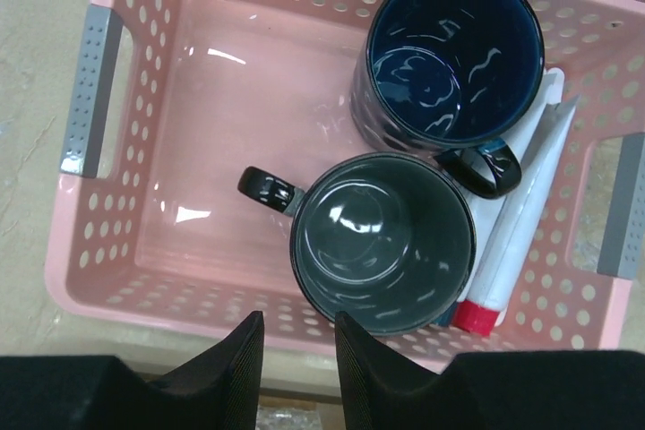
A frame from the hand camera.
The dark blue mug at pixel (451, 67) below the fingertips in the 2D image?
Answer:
no
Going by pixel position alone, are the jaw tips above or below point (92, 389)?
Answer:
above
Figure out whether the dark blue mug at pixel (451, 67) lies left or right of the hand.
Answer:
right
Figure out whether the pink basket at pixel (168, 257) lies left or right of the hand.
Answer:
left
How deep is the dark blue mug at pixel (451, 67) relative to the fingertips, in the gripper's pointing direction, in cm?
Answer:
17.6
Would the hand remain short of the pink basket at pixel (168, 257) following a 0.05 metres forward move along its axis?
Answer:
yes
